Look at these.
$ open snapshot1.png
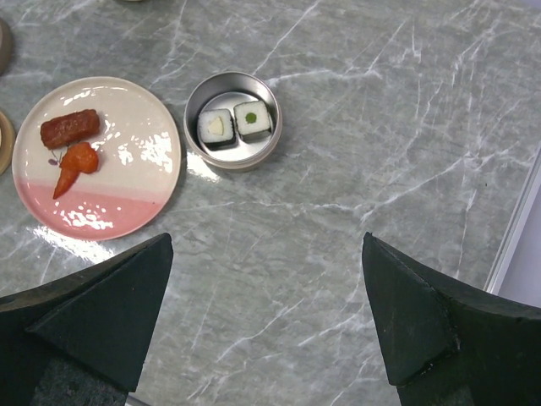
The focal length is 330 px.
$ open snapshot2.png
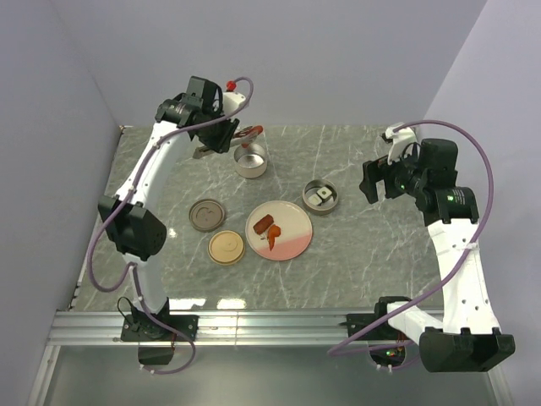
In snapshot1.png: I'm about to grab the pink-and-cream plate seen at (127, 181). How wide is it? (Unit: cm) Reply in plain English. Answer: The pink-and-cream plate seen at (127, 181) is roughly 20.9 centimeters across.
